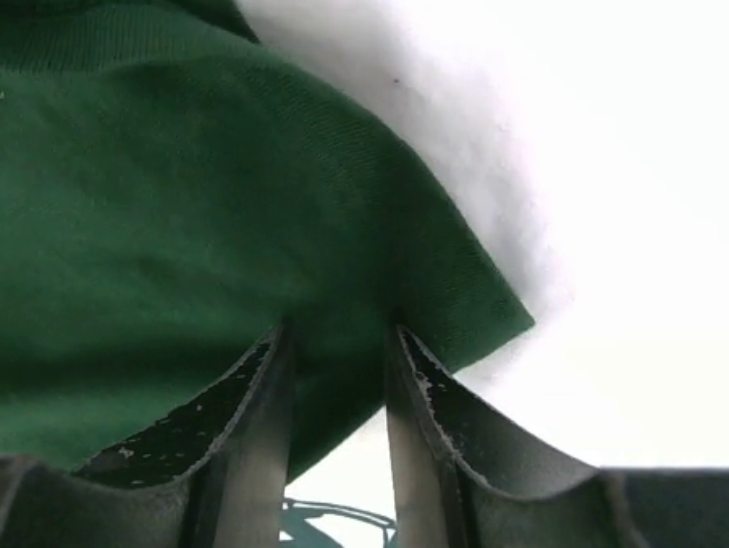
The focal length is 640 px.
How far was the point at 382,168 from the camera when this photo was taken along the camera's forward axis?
127 millimetres

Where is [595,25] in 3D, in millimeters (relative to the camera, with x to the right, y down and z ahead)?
(43, -47, 117)

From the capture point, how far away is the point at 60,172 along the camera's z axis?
0.406 ft

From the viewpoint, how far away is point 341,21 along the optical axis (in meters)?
0.12

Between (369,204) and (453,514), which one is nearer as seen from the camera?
(453,514)

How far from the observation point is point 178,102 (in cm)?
11.9

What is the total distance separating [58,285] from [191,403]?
0.202 ft

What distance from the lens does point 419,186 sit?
12.9 cm

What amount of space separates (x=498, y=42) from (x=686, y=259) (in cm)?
6.3

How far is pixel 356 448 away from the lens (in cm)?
16.1

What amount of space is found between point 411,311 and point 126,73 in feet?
0.25

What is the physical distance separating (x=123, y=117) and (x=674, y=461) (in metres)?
0.15

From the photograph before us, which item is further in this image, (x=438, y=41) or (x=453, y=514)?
(x=438, y=41)

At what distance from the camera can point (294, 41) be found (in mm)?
120

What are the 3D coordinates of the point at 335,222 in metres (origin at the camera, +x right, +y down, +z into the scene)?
(-0.006, -0.011, 0.132)

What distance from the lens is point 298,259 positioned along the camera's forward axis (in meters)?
0.14

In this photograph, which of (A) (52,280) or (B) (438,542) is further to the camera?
(A) (52,280)

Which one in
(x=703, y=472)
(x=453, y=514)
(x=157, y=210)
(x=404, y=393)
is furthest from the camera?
(x=157, y=210)

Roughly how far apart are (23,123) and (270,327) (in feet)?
0.21

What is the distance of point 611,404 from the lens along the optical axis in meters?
0.15

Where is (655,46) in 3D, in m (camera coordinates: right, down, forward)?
(0.055, -0.043, 0.118)

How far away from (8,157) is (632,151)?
0.12 m

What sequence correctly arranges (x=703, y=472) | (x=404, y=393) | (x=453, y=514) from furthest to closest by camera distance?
(x=404, y=393) → (x=453, y=514) → (x=703, y=472)
